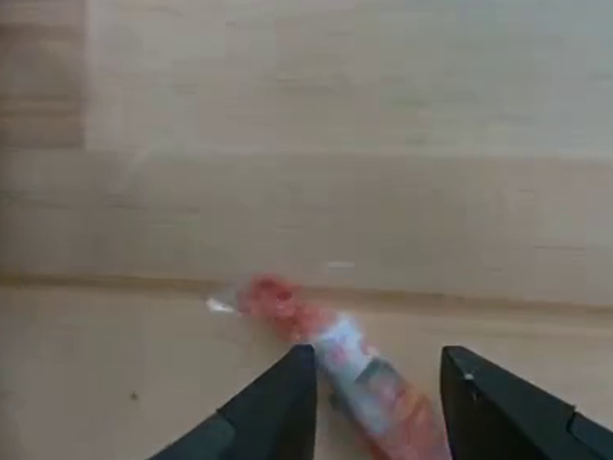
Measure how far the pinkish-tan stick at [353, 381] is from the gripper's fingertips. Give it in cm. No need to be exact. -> 1 centimeter, roughly.
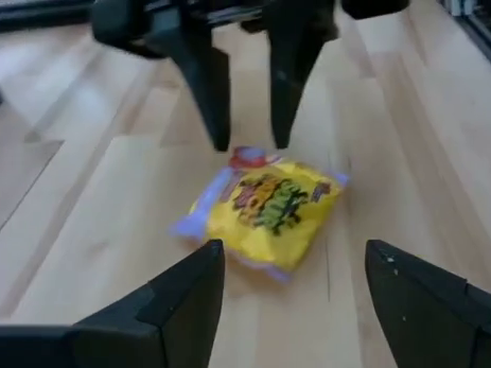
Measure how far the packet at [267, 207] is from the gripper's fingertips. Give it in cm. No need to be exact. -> 7 centimeters, roughly.
